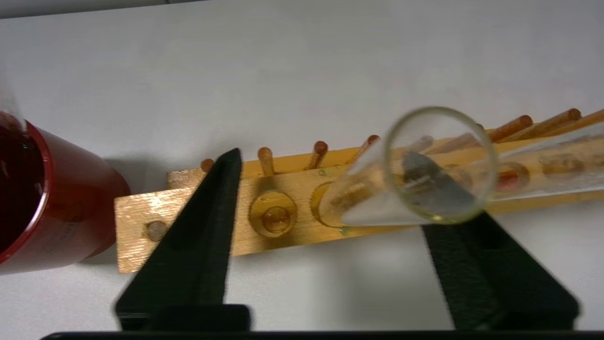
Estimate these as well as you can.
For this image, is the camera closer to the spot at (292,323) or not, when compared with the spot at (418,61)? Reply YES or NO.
YES
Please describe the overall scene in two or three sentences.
The photo looks down on a wooden rack with a row of pegs and round holes, resting on a pale surface. Clear tubes stand in the rack towards the right, and a glossy round container is partly visible at the left edge. Two dark gripper fingers extend into view from the bottom of the image.
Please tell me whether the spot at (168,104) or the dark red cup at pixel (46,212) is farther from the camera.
spot at (168,104)
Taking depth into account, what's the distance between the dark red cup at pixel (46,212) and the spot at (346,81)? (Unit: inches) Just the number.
8.4
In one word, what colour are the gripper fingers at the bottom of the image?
Black
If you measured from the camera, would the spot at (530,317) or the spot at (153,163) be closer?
spot at (530,317)
